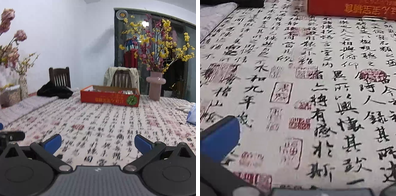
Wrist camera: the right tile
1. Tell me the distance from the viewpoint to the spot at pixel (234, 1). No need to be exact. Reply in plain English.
From the viewpoint of this photo, the spot at pixel (234, 1) is 0.60 meters away.
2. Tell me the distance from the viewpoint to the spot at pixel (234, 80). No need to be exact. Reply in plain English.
From the viewpoint of this photo, the spot at pixel (234, 80) is 0.33 meters away.
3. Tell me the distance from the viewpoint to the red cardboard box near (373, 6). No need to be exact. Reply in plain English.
From the viewpoint of this photo, the red cardboard box near (373, 6) is 0.54 meters away.
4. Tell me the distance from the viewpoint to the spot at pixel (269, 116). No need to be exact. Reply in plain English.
From the viewpoint of this photo, the spot at pixel (269, 116) is 0.27 meters away.
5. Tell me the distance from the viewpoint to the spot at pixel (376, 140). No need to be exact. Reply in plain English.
From the viewpoint of this photo, the spot at pixel (376, 140) is 0.24 meters away.
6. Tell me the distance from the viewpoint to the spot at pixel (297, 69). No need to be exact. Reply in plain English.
From the viewpoint of this photo, the spot at pixel (297, 69) is 0.36 meters away.
